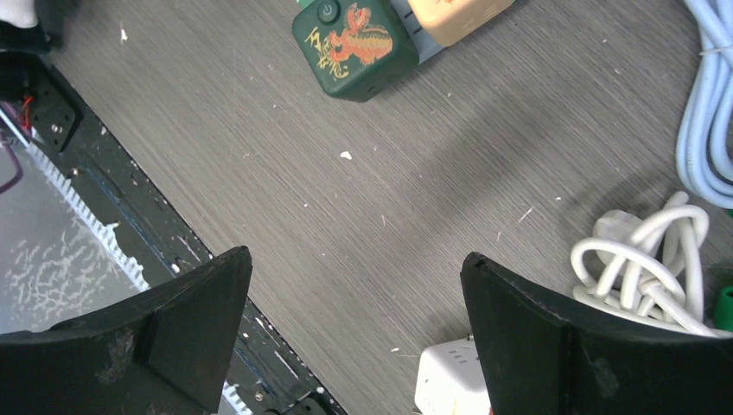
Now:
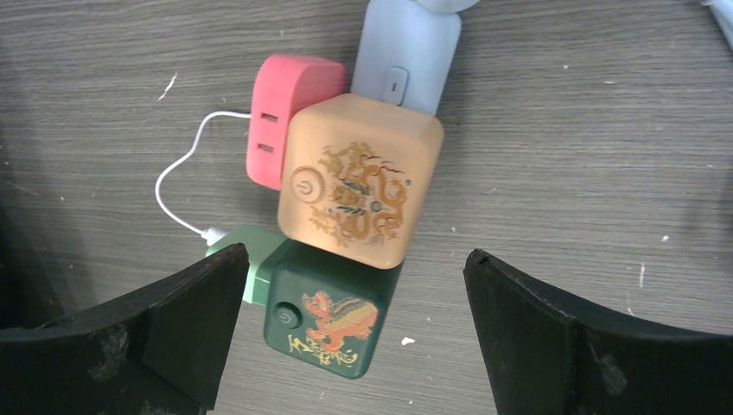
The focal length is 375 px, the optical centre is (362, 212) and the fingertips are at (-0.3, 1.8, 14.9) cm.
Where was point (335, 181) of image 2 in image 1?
out of view
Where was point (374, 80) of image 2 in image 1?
out of view
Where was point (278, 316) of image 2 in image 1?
[323, 5]
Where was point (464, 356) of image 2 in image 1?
[373, 195]
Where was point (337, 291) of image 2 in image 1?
[380, 15]
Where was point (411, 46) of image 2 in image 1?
out of view
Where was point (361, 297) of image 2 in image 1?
[390, 32]
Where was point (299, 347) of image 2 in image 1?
[314, 41]
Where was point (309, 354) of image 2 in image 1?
[316, 52]
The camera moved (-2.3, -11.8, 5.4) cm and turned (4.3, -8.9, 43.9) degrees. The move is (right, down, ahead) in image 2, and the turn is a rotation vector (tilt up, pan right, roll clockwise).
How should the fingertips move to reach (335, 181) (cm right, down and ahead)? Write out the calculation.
Same point in image 1: out of view, so can't triangulate
Depth by eye ≈ 14.2 cm
Right of the camera = (x - centre x) × depth / focal length = (335 - 362) × 14.2 / 375 = -1.0 cm
Down from the camera = (y - centre y) × depth / focal length = (181 - 212) × 14.2 / 375 = -1.2 cm
Offset = (right, down, depth) - fingertips = (-1.0, -1.2, 14.2) - (-0.3, 1.8, 14.9) = (-0.7, -3.0, -0.7) cm
Between the fingers? no
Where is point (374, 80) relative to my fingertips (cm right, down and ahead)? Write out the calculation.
Same point in image 1: out of view, so can't triangulate
Depth by eye ≈ 18.2 cm
Right of the camera = (x - centre x) × depth / focal length = (374 - 362) × 18.2 / 375 = 0.6 cm
Down from the camera = (y - centre y) × depth / focal length = (80 - 212) × 18.2 / 375 = -6.4 cm
Offset = (right, down, depth) - fingertips = (0.6, -6.4, 18.2) - (-0.3, 1.8, 14.9) = (0.9, -8.2, 3.3) cm
Between the fingers? no
